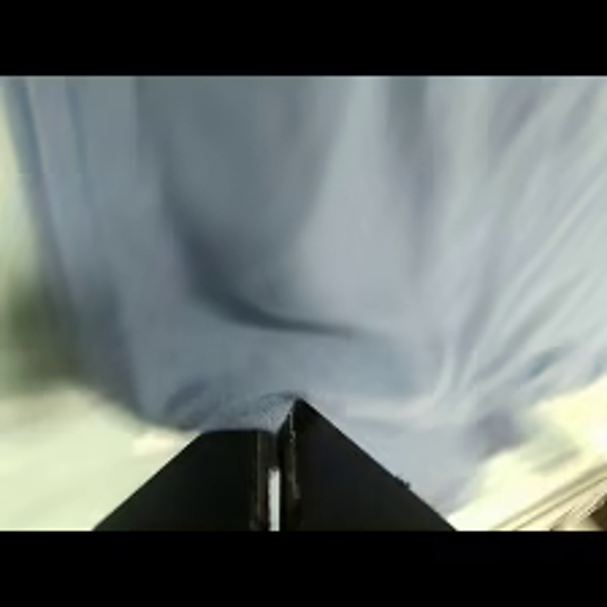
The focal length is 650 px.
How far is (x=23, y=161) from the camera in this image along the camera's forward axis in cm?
12.1
